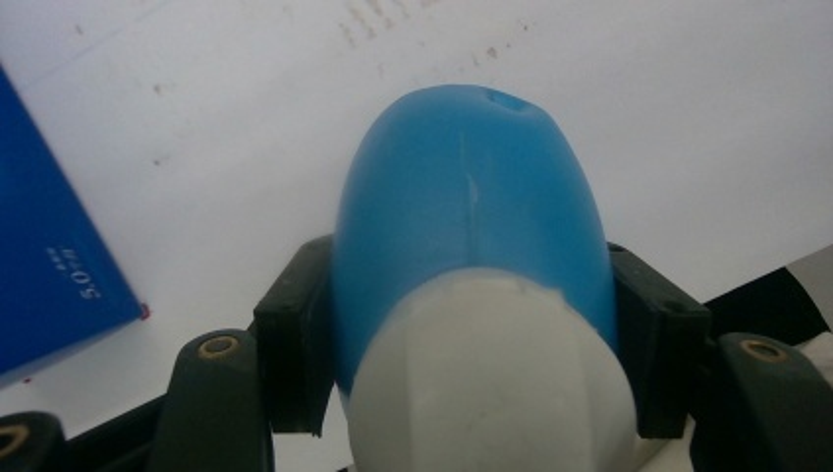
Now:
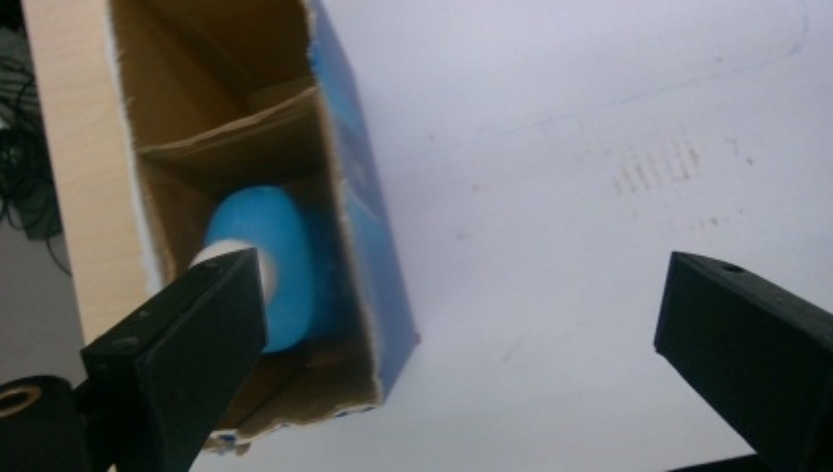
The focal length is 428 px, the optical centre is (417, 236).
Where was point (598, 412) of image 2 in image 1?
hidden
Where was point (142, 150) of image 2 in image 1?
out of view
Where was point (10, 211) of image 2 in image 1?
out of view
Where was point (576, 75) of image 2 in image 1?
out of view
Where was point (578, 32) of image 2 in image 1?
out of view
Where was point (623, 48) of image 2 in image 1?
out of view
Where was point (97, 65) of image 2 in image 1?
out of view
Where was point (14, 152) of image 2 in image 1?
out of view
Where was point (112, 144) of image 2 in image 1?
out of view
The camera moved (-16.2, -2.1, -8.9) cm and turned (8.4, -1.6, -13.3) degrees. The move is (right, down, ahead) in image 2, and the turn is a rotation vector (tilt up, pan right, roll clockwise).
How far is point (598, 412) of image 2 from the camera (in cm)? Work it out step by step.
In image 1: hidden, so can't triangulate
Estimated depth ≈ 33.5 cm
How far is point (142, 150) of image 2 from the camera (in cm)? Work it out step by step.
In image 1: out of view, so can't triangulate
Estimated depth ≈ 20.9 cm
